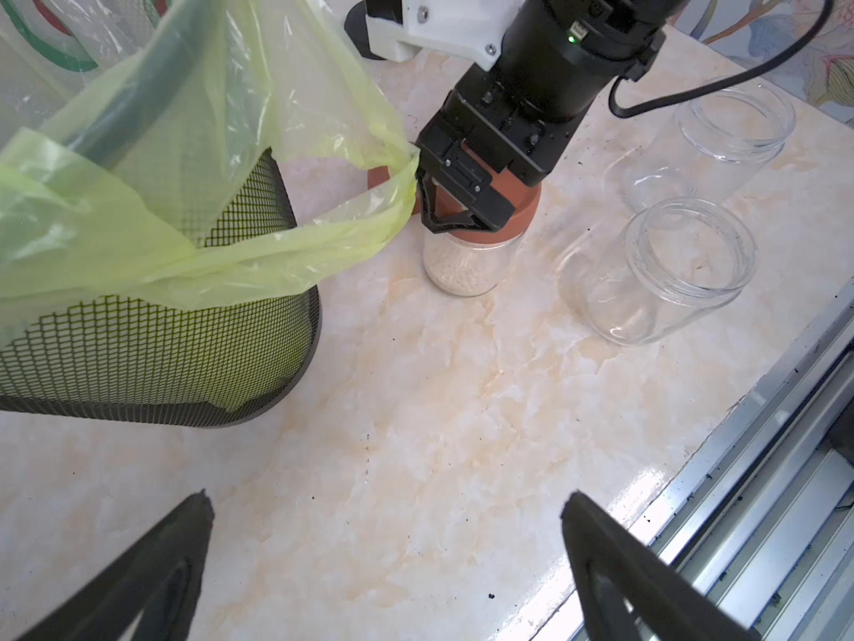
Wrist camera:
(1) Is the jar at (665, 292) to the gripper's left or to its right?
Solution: right
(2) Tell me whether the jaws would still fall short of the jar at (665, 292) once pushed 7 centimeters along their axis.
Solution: yes
